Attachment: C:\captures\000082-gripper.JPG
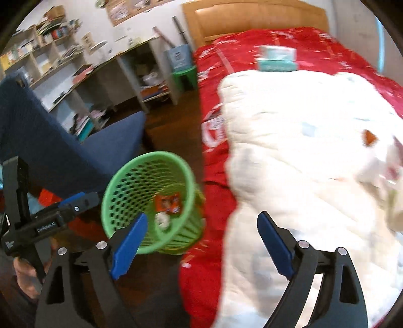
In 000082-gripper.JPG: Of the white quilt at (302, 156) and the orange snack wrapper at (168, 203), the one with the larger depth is the orange snack wrapper.
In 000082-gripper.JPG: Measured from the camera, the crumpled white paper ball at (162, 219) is 505 mm away.
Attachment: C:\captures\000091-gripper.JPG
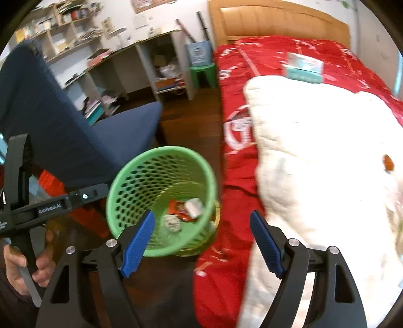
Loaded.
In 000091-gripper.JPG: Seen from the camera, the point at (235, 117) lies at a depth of 425 mm.
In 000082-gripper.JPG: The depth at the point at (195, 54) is 1198 mm.
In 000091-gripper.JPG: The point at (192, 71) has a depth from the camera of 1396 mm.
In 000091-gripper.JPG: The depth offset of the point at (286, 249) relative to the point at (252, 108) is -283 mm.
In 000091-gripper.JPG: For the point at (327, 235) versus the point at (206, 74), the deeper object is the point at (206, 74).
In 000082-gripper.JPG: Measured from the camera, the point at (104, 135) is 634 mm away.
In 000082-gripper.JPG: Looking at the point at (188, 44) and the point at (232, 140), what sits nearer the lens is the point at (232, 140).
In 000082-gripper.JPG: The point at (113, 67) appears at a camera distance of 1445 mm.
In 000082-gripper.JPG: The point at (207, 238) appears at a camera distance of 250 mm.
